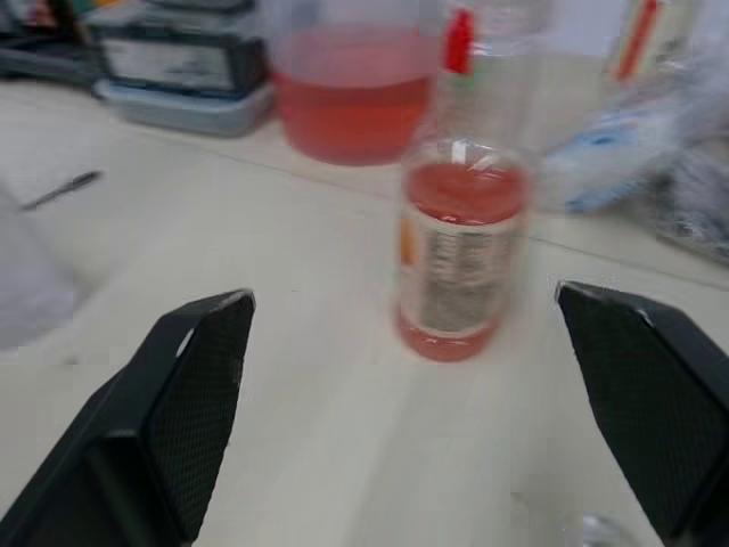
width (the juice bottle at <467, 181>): 5 centimetres
